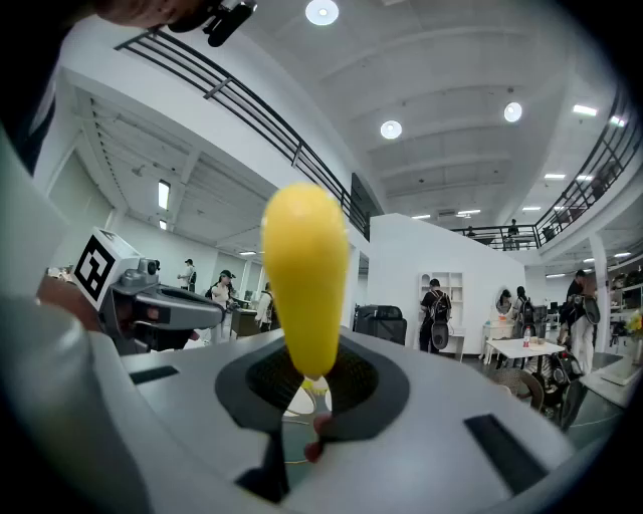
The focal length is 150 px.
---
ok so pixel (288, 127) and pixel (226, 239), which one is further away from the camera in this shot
Pixel (226, 239), I'd say.

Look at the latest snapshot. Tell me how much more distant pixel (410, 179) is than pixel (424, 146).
Just about 1.57m.

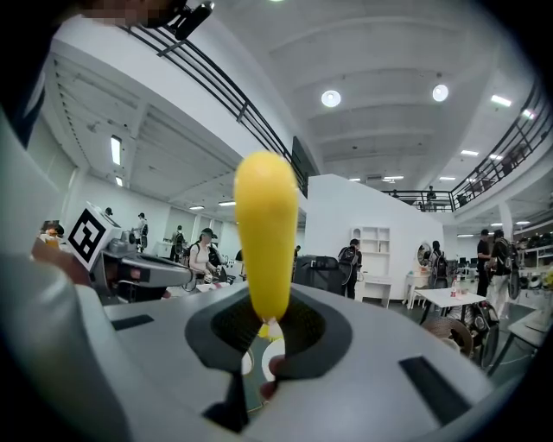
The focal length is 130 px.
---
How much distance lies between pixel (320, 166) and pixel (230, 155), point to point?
About 5.54m, straight-line.

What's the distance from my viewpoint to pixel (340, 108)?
Approximately 3.61m.

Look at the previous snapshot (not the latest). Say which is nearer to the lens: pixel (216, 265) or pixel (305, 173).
Looks like pixel (305, 173).

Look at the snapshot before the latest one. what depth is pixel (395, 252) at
Estimated at 3.73m.

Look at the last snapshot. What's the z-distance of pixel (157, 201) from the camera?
It's roughly 4.60m from the lens.

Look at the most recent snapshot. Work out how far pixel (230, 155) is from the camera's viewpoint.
1.75m or so.

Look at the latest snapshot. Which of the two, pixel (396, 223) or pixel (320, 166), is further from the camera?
The more distant is pixel (320, 166).

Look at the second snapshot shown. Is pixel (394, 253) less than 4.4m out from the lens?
yes

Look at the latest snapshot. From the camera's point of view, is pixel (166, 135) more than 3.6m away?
no

